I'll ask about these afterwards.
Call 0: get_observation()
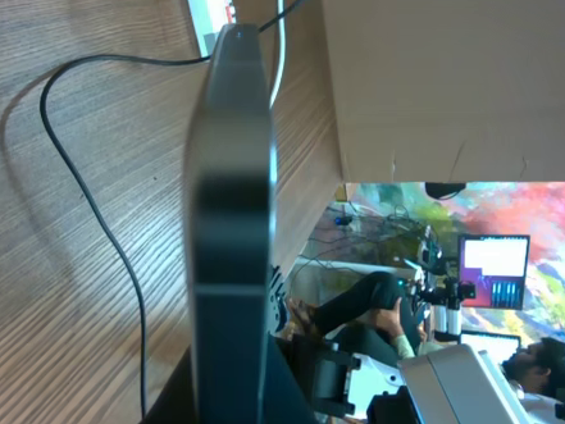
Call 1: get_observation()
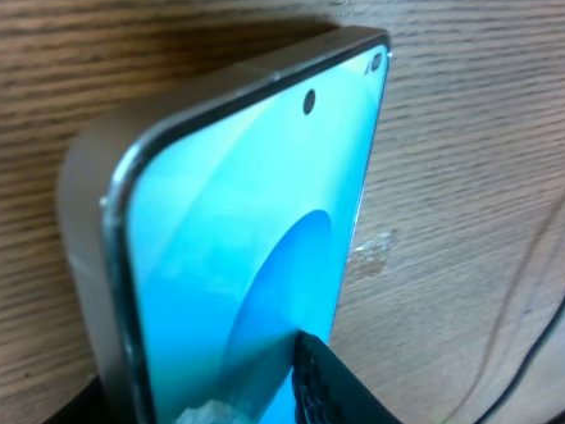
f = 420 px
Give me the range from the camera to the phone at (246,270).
0.067 m
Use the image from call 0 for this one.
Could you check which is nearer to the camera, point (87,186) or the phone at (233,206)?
the phone at (233,206)
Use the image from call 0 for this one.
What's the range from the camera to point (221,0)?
0.443 m
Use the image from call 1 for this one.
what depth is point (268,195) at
0.065 m
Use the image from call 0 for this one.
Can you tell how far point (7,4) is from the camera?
0.259 m
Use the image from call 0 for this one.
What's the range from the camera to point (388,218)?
2.546 m
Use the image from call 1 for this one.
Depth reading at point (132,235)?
0.044 m
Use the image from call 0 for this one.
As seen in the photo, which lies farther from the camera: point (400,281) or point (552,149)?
point (400,281)
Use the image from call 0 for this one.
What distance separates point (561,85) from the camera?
0.704 m
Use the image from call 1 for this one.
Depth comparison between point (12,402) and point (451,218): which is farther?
point (451,218)
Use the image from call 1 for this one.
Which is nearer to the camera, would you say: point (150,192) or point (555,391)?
point (150,192)
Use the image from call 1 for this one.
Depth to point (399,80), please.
0.098 m
